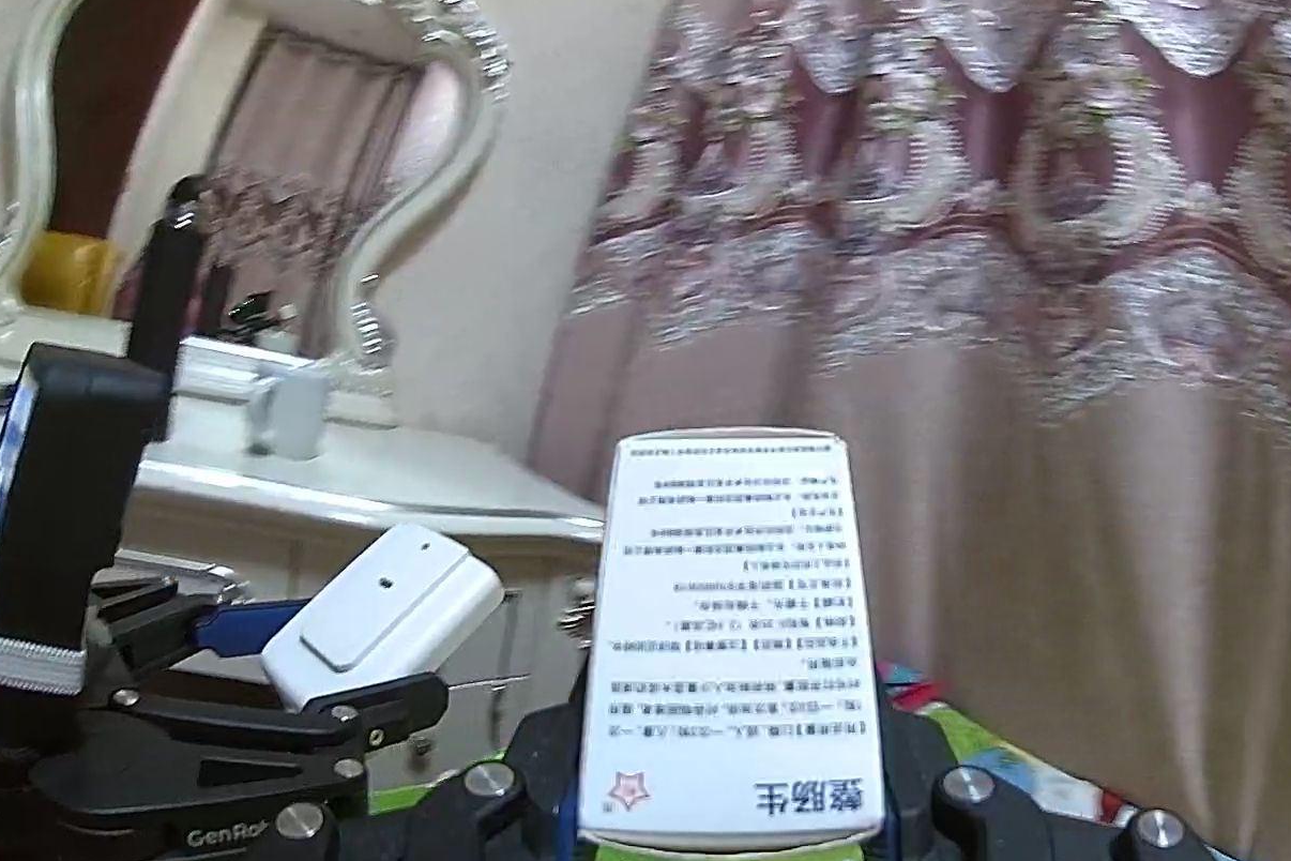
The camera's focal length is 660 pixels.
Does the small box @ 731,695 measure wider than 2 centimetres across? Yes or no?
yes
